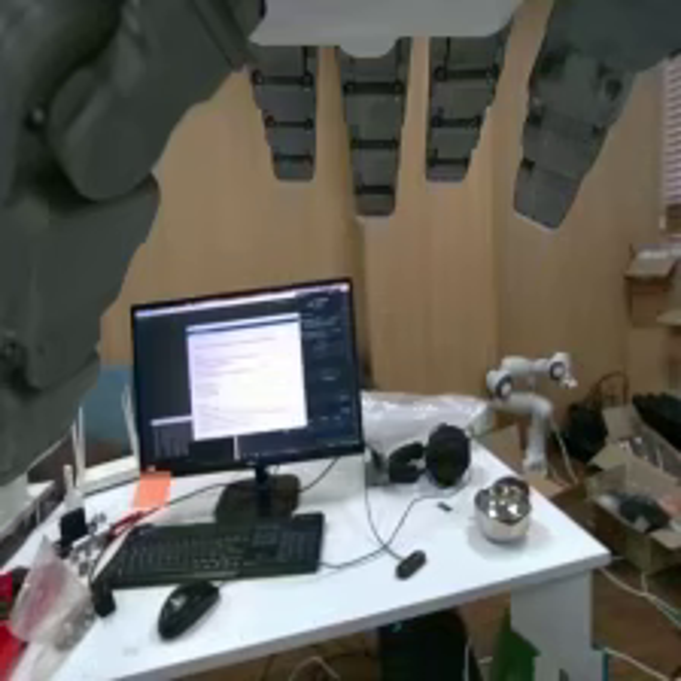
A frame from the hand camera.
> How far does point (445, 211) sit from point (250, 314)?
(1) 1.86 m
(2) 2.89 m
1
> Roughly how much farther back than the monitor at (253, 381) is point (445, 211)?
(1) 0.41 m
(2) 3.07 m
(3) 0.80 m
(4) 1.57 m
4
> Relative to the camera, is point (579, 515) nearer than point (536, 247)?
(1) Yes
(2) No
1
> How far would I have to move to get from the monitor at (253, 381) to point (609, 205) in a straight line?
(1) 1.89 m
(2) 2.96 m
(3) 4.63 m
2
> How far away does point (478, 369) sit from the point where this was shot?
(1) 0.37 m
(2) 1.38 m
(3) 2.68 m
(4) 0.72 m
3
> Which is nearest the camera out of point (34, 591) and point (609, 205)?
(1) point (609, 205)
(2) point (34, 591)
2
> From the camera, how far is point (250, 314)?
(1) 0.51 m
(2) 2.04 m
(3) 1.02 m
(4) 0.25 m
3
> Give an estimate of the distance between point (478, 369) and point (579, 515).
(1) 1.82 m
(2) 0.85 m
2
